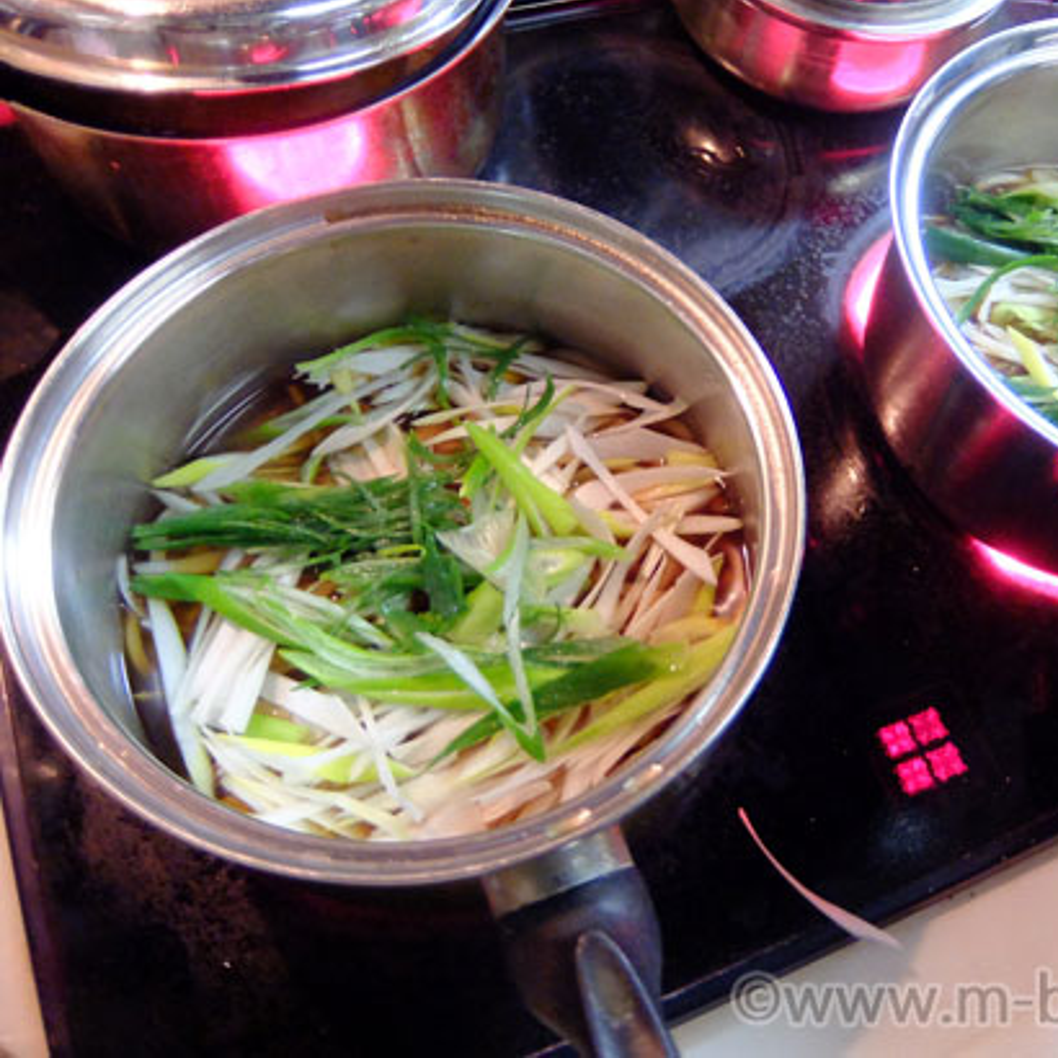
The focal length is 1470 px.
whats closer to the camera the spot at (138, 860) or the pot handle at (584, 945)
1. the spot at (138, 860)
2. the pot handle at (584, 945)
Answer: 2. the pot handle at (584, 945)
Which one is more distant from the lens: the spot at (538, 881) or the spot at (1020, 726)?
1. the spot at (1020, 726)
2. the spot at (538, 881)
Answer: 1. the spot at (1020, 726)
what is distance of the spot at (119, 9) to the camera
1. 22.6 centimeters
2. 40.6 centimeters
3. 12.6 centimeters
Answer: 2. 40.6 centimeters
